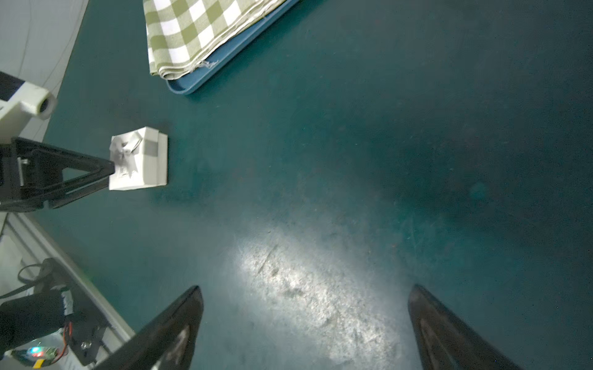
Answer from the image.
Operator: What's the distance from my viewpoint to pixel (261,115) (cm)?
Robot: 26
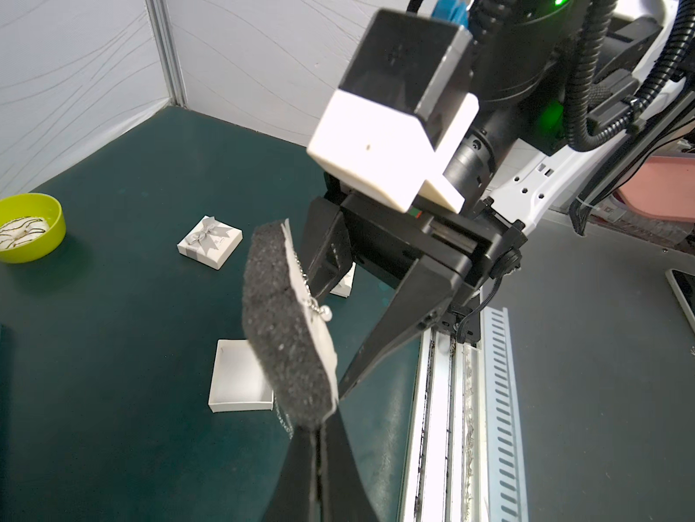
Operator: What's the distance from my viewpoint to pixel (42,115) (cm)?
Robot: 47
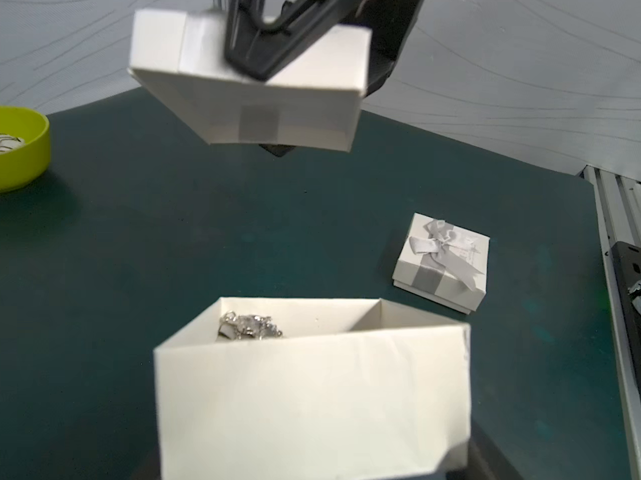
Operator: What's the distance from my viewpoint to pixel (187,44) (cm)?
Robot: 11
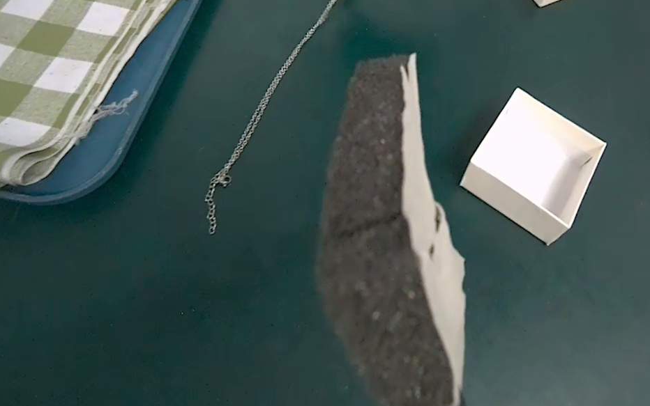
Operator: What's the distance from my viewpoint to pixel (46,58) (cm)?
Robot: 34
